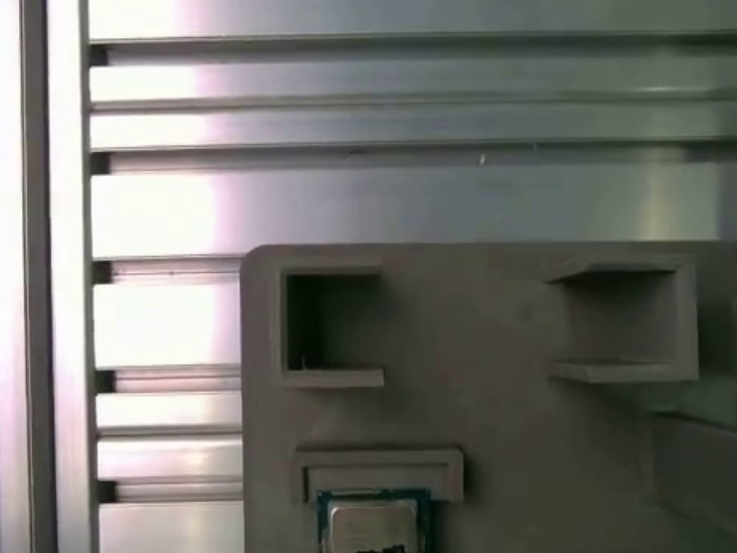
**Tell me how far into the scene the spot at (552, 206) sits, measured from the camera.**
Around 236mm.

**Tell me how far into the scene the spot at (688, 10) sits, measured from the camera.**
Around 246mm.

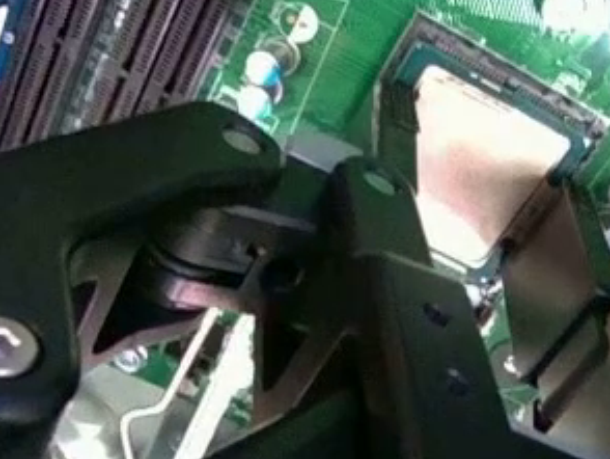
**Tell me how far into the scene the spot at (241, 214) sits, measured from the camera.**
Around 106mm.

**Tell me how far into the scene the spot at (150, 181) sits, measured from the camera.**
Around 97mm.

